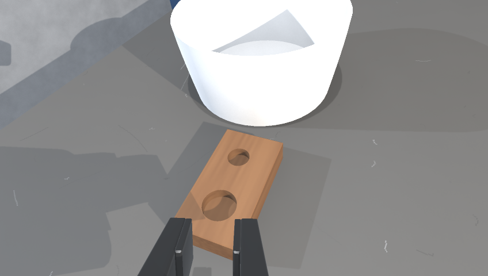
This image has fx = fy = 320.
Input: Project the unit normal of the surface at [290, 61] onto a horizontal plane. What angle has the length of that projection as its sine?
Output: 86 degrees
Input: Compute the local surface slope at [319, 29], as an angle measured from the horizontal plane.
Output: 82 degrees
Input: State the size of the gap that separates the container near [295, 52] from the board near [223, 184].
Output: 0.016 m
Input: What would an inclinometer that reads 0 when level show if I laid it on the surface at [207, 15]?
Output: 83 degrees
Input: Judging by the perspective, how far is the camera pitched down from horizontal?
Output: 48 degrees
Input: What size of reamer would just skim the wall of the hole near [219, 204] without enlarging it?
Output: 0.017 m
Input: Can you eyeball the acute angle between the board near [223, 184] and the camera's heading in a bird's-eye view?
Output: 27 degrees
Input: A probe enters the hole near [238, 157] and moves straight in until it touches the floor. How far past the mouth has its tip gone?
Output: 0.005 m
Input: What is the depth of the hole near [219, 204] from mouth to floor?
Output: 0.006 m
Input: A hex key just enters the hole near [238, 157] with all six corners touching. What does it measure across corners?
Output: 0.012 m
